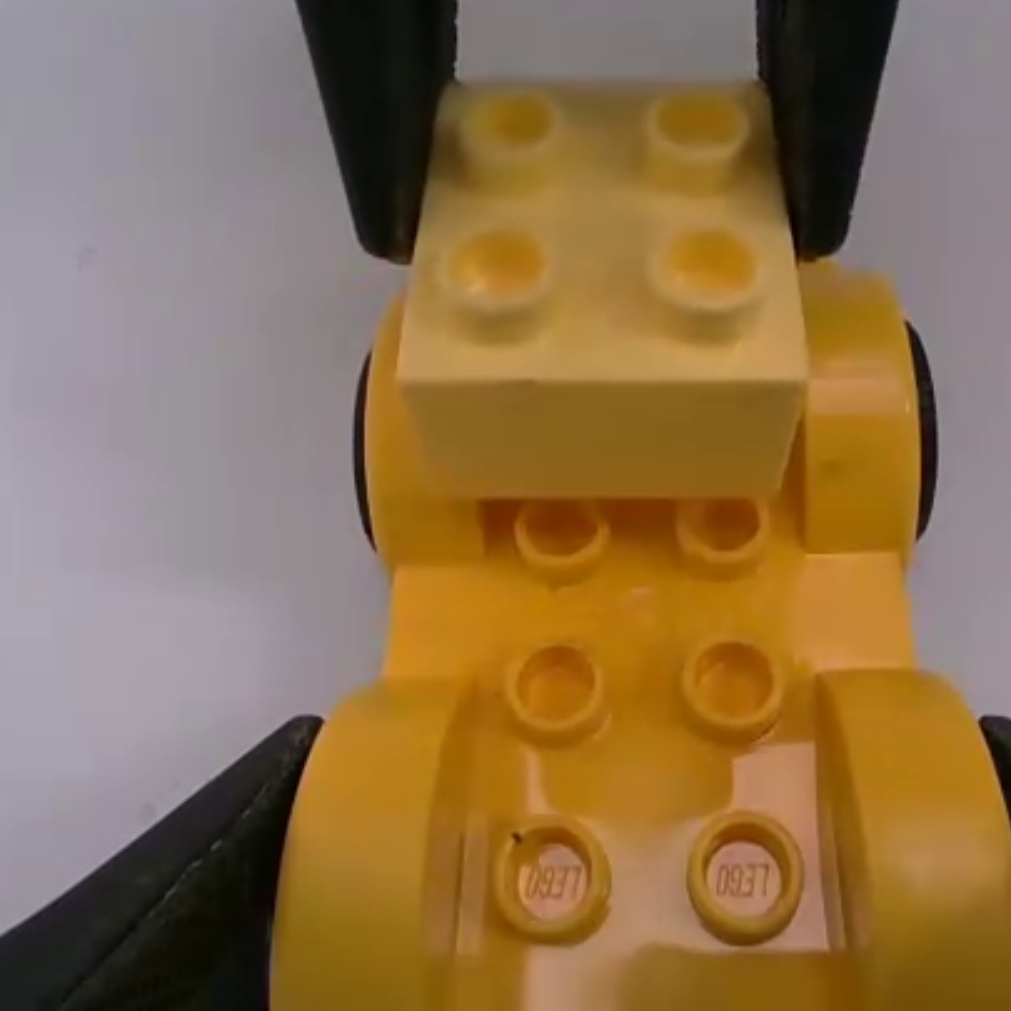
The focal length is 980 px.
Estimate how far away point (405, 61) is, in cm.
7.7
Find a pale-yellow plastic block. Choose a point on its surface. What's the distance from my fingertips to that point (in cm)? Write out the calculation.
Where the fingertips would meet: at (638, 777), depth: about 9.5 cm
Pale-yellow plastic block: at (602, 338), depth: about 7.8 cm
Ahead = object depth - fingertip depth = 7.8 - 9.5 = -1.7 cm
Right of the fingertips: about -0.3 cm
Down from the fingertips: about -4.1 cm
Straight-line distance = sqrt(ahead^2 + right^2 + down^2) = sqrt((-1.7)^2 + (-0.3)^2 + (-4.1)^2) = 4.4 cm
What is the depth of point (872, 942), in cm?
7.0
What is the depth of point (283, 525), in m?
0.125
